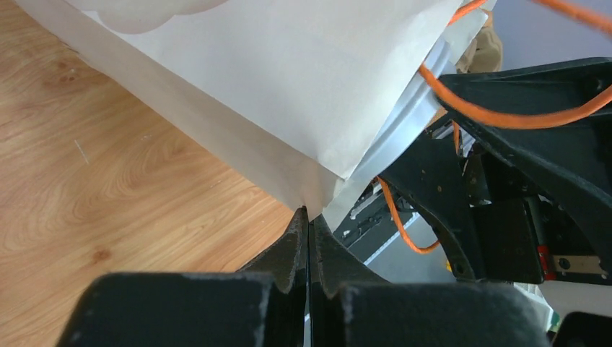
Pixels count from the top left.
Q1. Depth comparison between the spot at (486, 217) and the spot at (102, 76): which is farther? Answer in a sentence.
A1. Of the spot at (486, 217) and the spot at (102, 76), the one with the larger depth is the spot at (102, 76).

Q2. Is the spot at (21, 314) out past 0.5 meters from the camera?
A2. No.

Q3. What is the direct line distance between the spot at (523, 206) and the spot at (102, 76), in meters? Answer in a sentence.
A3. The spot at (523, 206) and the spot at (102, 76) are 0.34 meters apart.

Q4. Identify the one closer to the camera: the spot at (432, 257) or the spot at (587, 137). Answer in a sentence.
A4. Out of the spot at (432, 257) and the spot at (587, 137), closest to the camera is the spot at (587, 137).

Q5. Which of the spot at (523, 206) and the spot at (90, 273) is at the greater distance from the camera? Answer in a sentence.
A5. Seen from the camera, of the spot at (523, 206) and the spot at (90, 273) the further one is the spot at (90, 273).

